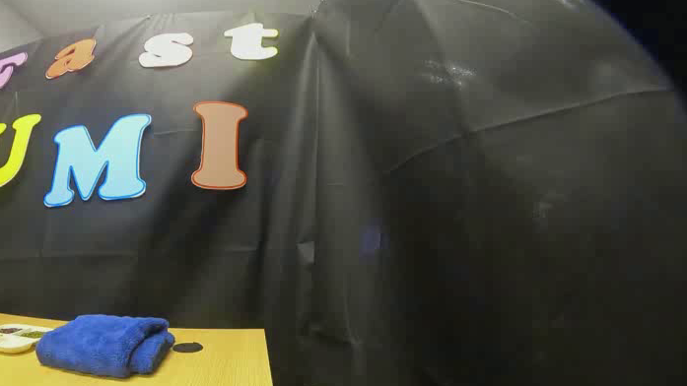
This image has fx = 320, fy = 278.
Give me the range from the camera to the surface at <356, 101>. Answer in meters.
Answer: 0.881 m
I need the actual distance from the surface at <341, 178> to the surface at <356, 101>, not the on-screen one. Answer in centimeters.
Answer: 26.1 cm
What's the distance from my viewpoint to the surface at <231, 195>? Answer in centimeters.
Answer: 86.4 cm
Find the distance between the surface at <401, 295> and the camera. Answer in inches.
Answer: 29.6 in
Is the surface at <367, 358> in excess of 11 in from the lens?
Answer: yep
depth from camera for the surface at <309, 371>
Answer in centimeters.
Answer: 74.1 cm
